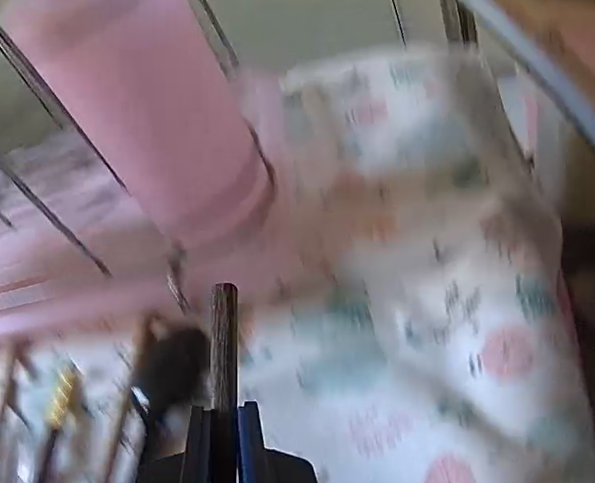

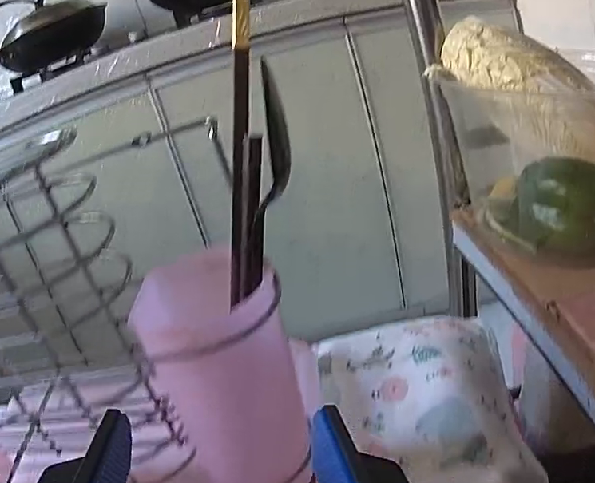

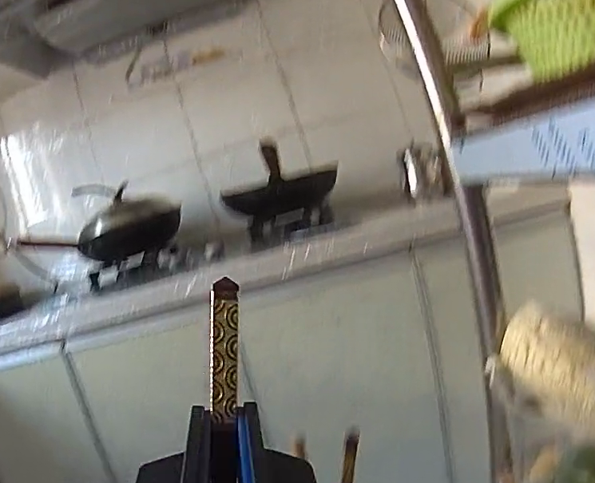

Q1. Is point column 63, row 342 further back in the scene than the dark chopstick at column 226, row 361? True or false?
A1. true

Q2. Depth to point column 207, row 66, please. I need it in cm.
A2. 148.7 centimeters

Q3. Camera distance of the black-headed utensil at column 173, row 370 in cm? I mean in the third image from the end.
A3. 21.6 centimeters

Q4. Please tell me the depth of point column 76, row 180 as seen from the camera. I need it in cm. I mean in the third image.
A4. 151.7 centimeters

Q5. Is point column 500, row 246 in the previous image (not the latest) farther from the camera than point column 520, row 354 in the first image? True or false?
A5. true

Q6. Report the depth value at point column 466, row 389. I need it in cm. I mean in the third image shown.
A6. 99.1 centimeters

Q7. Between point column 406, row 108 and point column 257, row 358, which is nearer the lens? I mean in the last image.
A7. point column 257, row 358

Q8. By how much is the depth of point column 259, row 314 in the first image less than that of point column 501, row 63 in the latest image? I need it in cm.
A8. 25.3 centimeters

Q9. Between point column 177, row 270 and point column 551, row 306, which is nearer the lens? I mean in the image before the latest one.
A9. point column 177, row 270

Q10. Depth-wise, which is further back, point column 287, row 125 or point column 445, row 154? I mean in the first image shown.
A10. point column 287, row 125

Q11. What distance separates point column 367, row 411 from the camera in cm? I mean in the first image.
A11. 18.3 centimeters

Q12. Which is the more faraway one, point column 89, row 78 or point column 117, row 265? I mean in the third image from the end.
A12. point column 117, row 265

